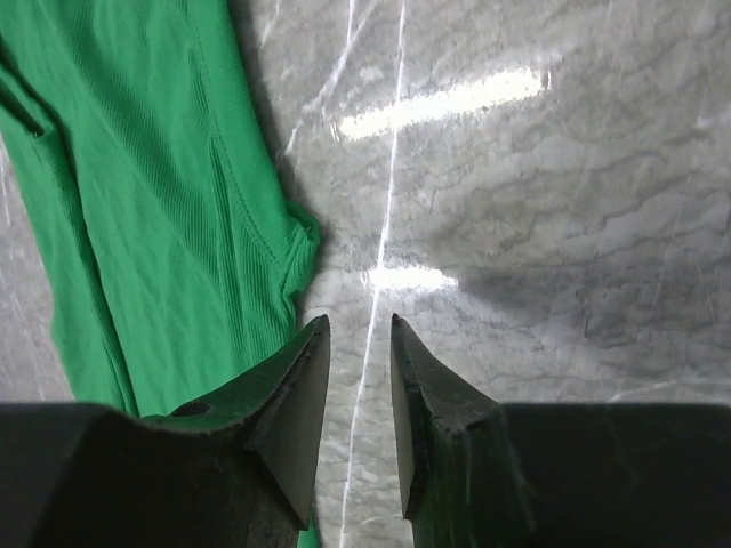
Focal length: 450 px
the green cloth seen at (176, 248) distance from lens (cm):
24.4
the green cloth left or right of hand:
left
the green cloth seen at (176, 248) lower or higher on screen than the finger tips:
higher
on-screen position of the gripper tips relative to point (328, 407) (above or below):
above
